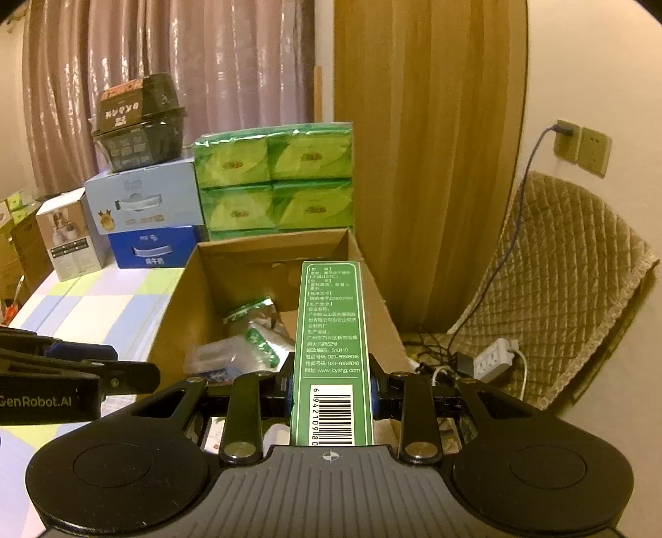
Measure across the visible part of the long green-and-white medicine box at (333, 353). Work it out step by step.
True span ≈ 2.7 cm
Endpoints: (295, 353), (368, 353)
Span in the image = 368 - 295 = 73 px
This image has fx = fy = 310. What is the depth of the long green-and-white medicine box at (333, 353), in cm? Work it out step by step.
Distance = focal length · true span / span in the image = 310 · 2.7 / 73 = 11.5 cm
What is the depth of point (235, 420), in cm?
6.8
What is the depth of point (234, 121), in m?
1.291
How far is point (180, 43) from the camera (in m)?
1.002
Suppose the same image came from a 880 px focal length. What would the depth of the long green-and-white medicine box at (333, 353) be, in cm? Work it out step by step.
Distance = focal length · true span / span in the image = 880 · 2.7 / 73 = 32.5 cm
